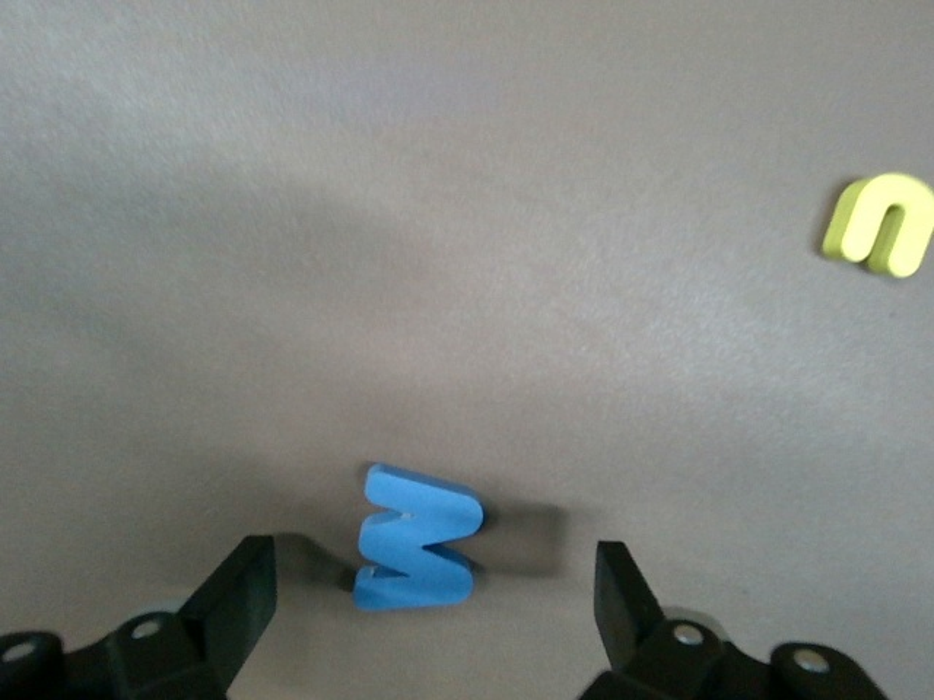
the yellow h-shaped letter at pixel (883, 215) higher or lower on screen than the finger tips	Higher.
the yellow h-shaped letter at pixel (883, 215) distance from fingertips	15.8 cm.
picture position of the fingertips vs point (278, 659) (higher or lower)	Higher.
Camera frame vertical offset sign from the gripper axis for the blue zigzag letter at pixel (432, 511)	Up.
